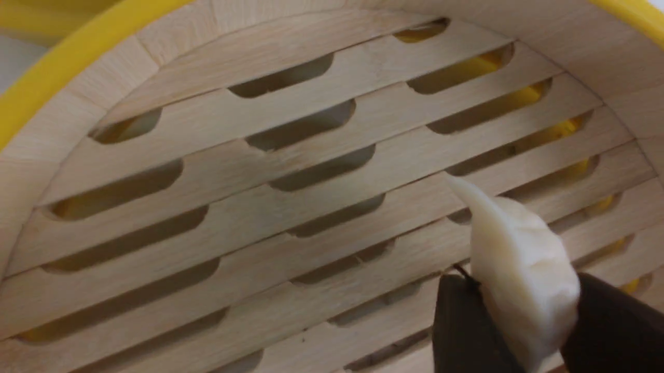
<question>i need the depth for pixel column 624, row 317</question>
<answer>Roughly 0.10 metres</answer>
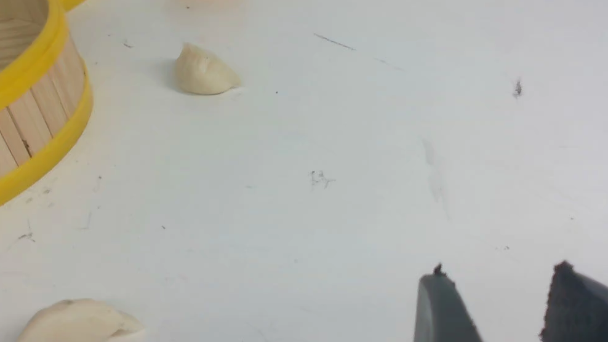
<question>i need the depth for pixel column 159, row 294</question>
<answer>Roughly 0.26 metres</answer>
